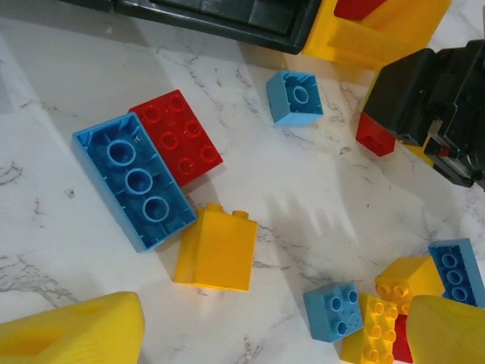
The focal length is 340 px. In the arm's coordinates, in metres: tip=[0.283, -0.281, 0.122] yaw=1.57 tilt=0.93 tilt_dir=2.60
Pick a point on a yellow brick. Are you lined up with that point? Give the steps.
Yellow brick: pixel (216, 251)
Where the gripper would land if lowered straight down: (159, 298)
Gap right in the picture: about 0.017 m
Gap up in the picture: about 0.024 m
Picture right, in the arm's axes = (cos(yaw), sin(yaw)) = (cos(1.57), sin(1.57)) = (0.001, 1.000)
Picture up, in the arm's axes = (-sin(yaw), cos(yaw)) = (-1.000, 0.001)
Move = gap right * picture right + gap up * picture up = 0.017 * (0.001, 1.000) + 0.024 * (-1.000, 0.001) = (-0.024, 0.017) m
Goal = tip + move = (0.283, -0.281) + (-0.024, 0.017) = (0.259, -0.264) m
Length of the move = sqrt((-0.024)^2 + 0.017^2) = 0.029 m
Lined up (within 0.02 m)? 0.029 >= 0.02, so no
